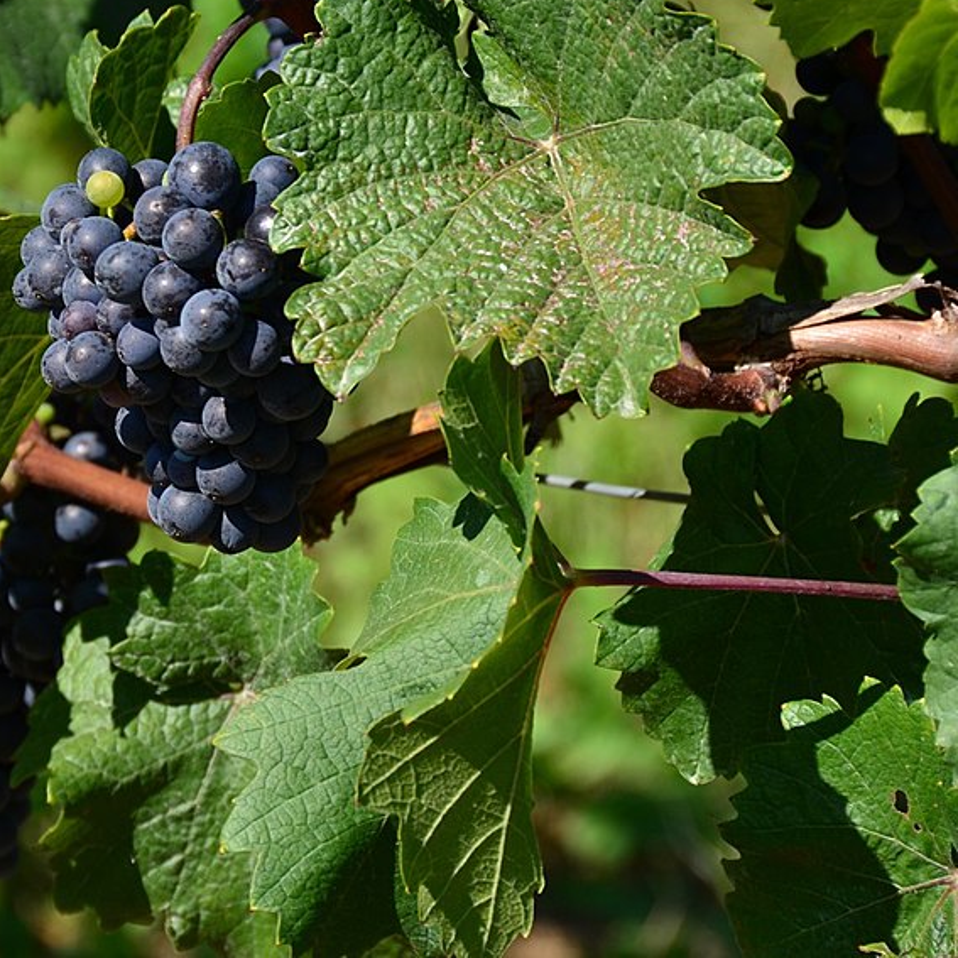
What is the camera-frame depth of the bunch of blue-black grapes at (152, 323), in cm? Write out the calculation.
Edge pixels: (190, 143), (190, 544)
Physical size across the line of sight ~ 8.9 cm
Apparent size = 544 - 143 = 401 px
Focal length ~ 7660 px
Depth = focal length * physical size / apparent size = 7660 * 8.9 / 401 = 170.0 cm
